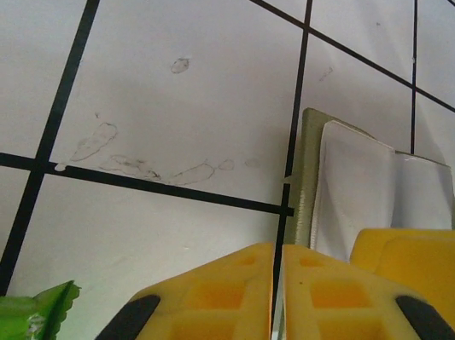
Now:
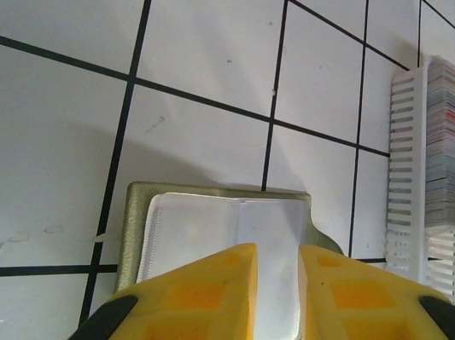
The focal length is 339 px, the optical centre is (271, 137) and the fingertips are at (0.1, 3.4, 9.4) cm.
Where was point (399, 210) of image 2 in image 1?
out of view
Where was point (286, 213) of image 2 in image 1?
[439, 177]
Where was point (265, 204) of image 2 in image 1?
[420, 161]
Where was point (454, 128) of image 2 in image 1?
out of view
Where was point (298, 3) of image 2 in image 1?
out of view
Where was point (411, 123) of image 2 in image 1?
out of view
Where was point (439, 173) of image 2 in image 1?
out of view
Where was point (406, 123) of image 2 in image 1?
out of view
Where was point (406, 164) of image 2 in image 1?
out of view
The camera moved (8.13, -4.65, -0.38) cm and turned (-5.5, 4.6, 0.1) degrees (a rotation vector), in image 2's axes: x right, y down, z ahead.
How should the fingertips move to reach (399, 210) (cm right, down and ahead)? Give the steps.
Match in image 1: out of view, so can't triangulate
Depth ≈ 30.8 cm
Right of the camera = (x - centre x) × depth / focal length = (399 - 271) × 30.8 / 339 = 11.6 cm
Down from the camera = (y - centre y) × depth / focal length = (210 - 137) × 30.8 / 339 = 6.6 cm
From the fingertips = (right, down, depth) - fingertips = (11.6, 6.6, 30.8) - (0.1, 3.4, 9.4) = (11.5, 3.2, 21.4) cm
Between the fingers? no
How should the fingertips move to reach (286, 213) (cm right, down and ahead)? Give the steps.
Match in image 1: (439, 177)
Lens distortion: small
Corrected for the turn = (439, 177) rotated by (5.5, -4.6, -0.1) degrees = (405, 143)
Shift in x = 405 - 286 = 119 px
Pixels from centre = 405 - 271 = 134 px
Depth = (focal length × move right - pixels from centre × move ahead) / shift = (339 × 8.13 - 134 × (-0.38)) / 119 = (2756.07 - (-50.92)) / 119 = 2806.99 / 119 = 23.6 cm
Right of the camera = (x - centre x) × depth / focal length = (286 - 271) × 23.6 / 339 = 1.0 cm
Down from the camera = (y - centre y) × depth / focal length = (213 - 137) × 23.6 / 339 = 5.3 cm
From the fingertips = (right, down, depth) - fingertips = (1.0, 5.3, 23.6) - (0.1, 3.4, 9.4) = (0.9, 1.9, 14.2) cm
Between the fingers? no
